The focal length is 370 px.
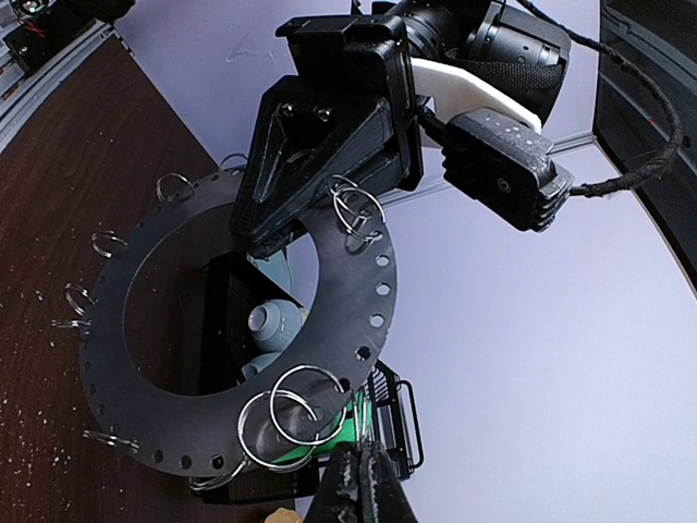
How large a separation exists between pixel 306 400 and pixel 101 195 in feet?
1.561

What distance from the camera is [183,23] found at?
55.4 centimetres

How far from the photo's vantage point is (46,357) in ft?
0.919

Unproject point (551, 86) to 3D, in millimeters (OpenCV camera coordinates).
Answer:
(114, -99, 175)

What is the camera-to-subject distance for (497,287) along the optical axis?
759 millimetres

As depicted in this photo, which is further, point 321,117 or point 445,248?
point 445,248

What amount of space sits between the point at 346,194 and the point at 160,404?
103 millimetres

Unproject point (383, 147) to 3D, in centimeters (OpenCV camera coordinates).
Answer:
(1.4, -5.0, 16.2)

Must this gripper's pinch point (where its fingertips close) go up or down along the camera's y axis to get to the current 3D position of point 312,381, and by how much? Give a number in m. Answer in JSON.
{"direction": "up", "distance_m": 0.019}

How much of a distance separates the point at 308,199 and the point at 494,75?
13.5cm

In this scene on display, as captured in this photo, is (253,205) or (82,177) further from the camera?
(82,177)

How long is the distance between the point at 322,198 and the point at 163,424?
0.334ft

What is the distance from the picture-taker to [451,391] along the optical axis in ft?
2.208

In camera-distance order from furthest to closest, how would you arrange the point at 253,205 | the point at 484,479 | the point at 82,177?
the point at 484,479
the point at 82,177
the point at 253,205

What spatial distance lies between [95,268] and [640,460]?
0.923m

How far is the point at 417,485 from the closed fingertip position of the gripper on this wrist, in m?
0.632

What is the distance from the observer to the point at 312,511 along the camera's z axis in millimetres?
61

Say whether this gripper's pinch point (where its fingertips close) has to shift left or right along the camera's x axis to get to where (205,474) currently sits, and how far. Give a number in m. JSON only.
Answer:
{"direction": "left", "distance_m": 0.045}

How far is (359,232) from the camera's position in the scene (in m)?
0.132

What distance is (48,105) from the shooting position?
337 mm

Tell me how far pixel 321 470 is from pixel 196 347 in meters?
0.335

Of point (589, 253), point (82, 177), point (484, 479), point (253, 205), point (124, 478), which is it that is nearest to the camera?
point (253, 205)

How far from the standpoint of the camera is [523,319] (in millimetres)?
699

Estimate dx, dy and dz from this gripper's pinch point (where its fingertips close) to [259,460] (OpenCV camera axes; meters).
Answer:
(-0.027, 0.001, -0.003)

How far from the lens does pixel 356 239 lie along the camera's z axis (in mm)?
130

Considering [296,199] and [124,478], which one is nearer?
[296,199]

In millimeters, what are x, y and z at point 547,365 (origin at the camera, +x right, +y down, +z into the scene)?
(378, 209, 631)
